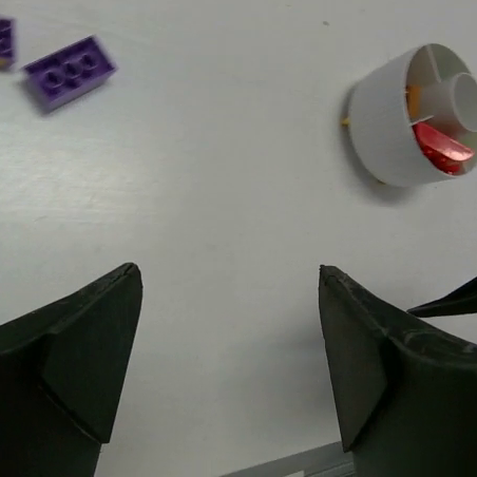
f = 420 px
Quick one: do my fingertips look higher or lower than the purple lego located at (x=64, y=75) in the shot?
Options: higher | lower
lower
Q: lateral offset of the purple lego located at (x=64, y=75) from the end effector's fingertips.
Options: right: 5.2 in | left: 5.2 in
left: 5.2 in
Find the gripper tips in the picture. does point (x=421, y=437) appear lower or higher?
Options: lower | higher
lower
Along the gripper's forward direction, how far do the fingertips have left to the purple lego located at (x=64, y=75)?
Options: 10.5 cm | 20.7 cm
20.7 cm
